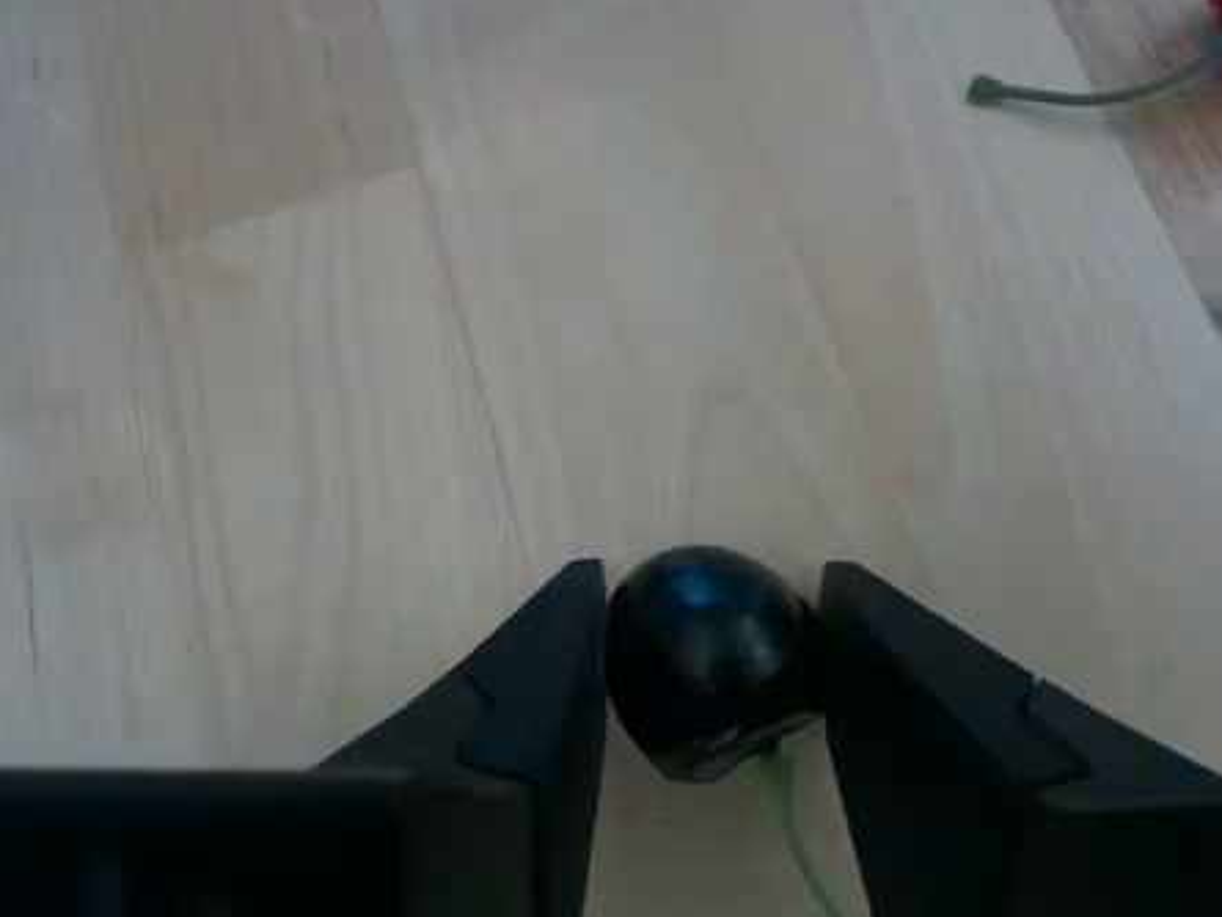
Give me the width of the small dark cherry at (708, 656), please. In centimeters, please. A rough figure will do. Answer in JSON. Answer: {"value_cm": 2}
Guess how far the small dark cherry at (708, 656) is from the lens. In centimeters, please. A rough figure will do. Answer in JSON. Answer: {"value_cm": 9}
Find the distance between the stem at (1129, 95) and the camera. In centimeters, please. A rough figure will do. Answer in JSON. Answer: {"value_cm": 12}
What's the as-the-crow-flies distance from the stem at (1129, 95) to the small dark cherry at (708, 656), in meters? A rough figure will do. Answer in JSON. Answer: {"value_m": 0.10}
